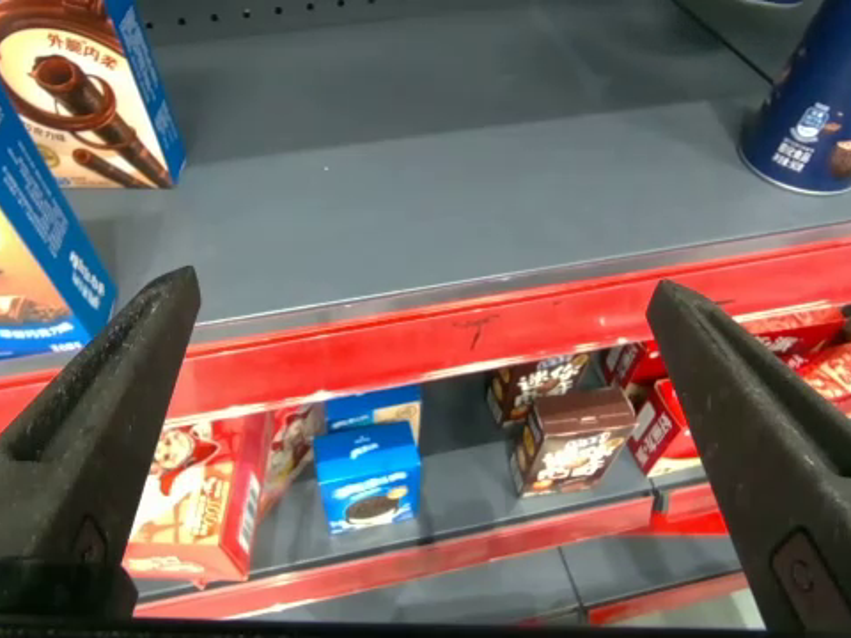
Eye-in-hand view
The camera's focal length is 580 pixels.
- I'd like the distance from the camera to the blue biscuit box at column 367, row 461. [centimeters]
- Approximately 54.1 centimeters.
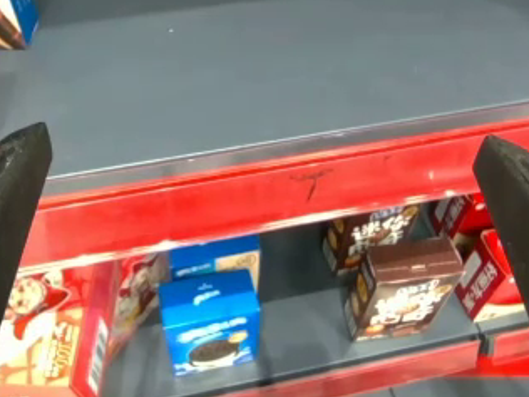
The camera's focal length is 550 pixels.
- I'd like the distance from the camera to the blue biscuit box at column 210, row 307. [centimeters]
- Approximately 54.2 centimeters.
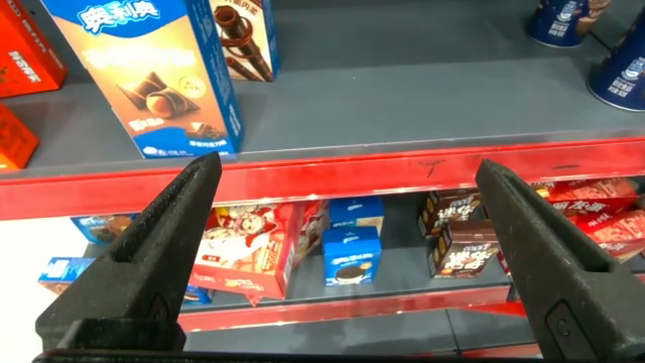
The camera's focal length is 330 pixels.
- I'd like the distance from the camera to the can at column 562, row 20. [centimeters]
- Approximately 38.4 centimeters.
